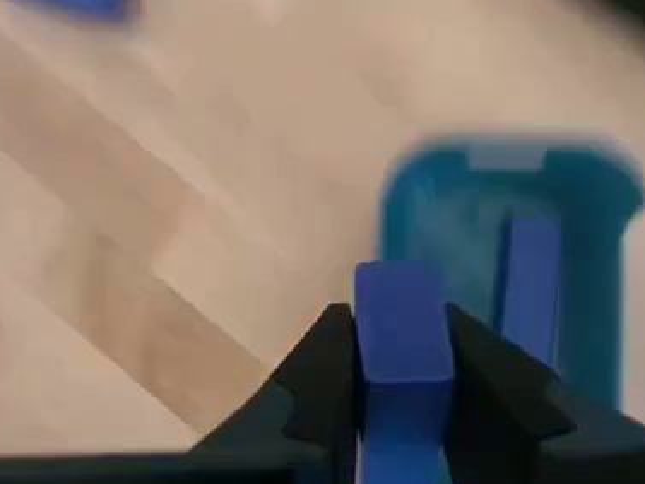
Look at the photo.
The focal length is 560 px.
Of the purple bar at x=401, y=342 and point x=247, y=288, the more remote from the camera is point x=247, y=288.
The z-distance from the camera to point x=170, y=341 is twenty-eight centimetres.
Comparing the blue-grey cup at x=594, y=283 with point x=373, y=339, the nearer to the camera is point x=373, y=339.
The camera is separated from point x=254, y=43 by twenty-nine centimetres.
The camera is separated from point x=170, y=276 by twenty-eight centimetres.
